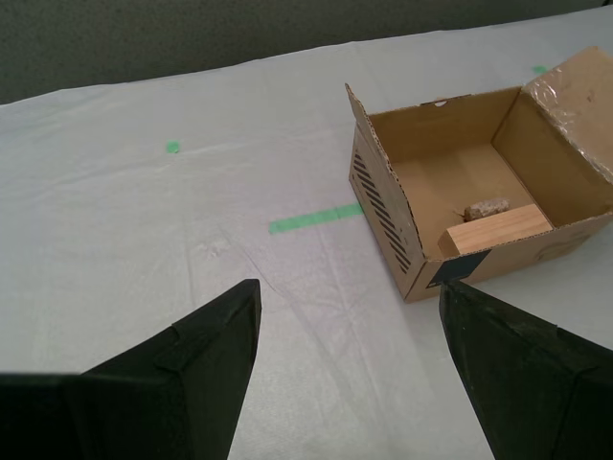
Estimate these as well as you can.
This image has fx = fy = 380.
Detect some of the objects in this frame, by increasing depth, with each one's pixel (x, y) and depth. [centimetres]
- wooden block: [526, 221], 43.6 cm
- cardboard box: [547, 142], 45.7 cm
- green tape strip: [334, 214], 49.1 cm

